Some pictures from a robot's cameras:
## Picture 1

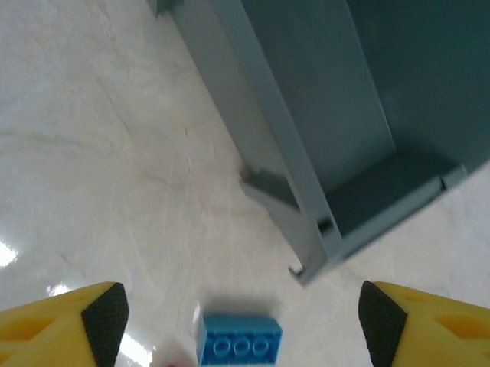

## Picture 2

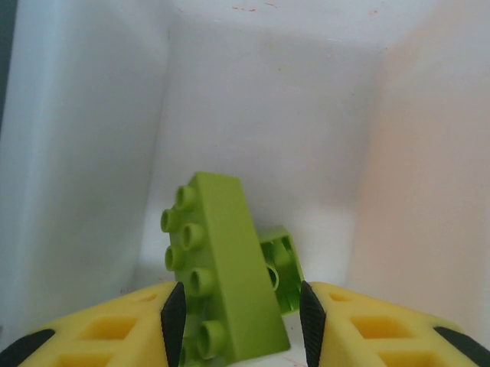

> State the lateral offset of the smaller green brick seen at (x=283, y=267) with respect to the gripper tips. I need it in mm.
Just about 16mm right.
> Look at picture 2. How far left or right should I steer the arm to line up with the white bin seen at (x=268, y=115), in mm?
12mm right, more or less.
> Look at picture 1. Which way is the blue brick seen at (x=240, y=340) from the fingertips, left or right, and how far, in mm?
I'd say 1mm left.
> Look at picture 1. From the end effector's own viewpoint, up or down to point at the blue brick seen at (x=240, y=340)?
Down, in the camera frame.
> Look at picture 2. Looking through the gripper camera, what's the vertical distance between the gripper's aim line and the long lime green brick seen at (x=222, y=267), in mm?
That's 10mm up, gripper frame.
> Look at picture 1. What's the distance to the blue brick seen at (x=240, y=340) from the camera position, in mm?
That's 231mm.
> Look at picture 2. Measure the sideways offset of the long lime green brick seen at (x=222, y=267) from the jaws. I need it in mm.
Something like 6mm left.
